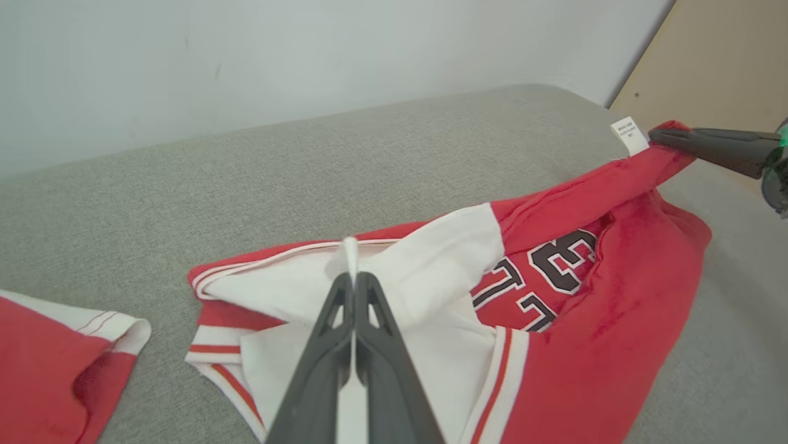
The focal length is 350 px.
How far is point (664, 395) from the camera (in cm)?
20.2
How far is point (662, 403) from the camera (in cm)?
19.9
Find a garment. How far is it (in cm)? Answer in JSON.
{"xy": [16, 362], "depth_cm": 13.9}
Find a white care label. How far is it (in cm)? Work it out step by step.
Position in the image: (631, 140)
Edge pixels: (619, 120), (641, 151)
Apparent span = √((641 − 619)² + (151 − 120)²) = 38 px
Real span ≈ 3.1 cm
Depth = focal length × real span / apparent span = 350 × 3.1 / 38 = 28.6 cm
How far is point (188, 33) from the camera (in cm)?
40.5
